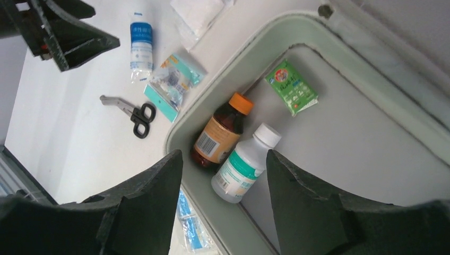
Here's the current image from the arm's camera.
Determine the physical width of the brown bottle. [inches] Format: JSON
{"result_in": 1.7}
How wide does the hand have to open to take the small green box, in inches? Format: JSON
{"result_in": 1.3}
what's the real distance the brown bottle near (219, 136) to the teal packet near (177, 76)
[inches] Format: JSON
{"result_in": 5.1}
